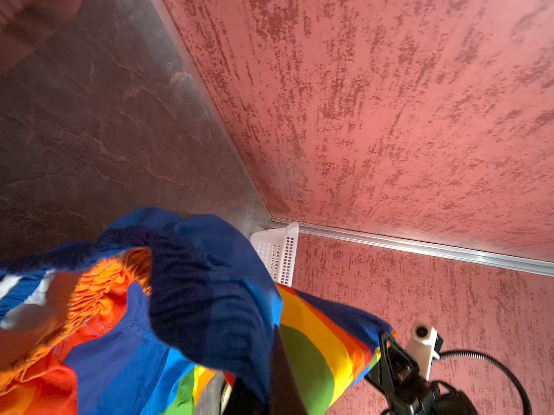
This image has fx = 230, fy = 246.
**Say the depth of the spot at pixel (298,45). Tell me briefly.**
Somewhere near 11 inches.

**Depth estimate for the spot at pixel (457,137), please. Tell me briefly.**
Somewhere near 14 inches.

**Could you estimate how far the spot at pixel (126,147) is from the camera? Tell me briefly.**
Roughly 9 inches.

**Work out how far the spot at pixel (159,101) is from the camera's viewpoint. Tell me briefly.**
10 inches or so.

